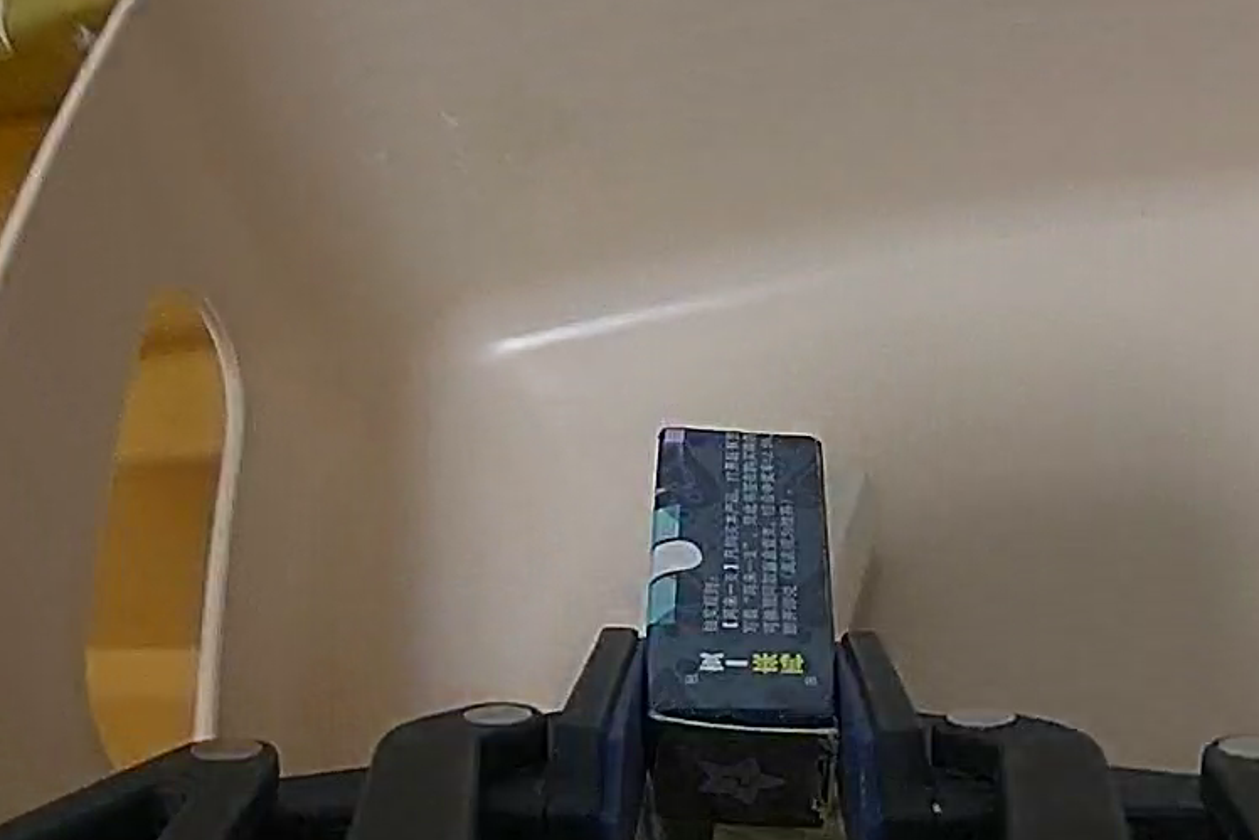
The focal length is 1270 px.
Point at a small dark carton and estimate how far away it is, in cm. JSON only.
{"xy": [736, 571], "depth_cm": 15.1}
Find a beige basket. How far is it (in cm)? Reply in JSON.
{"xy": [1165, 145], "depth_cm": 26.5}
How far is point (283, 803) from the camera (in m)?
0.092
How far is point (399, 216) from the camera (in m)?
0.241
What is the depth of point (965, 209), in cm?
27.1
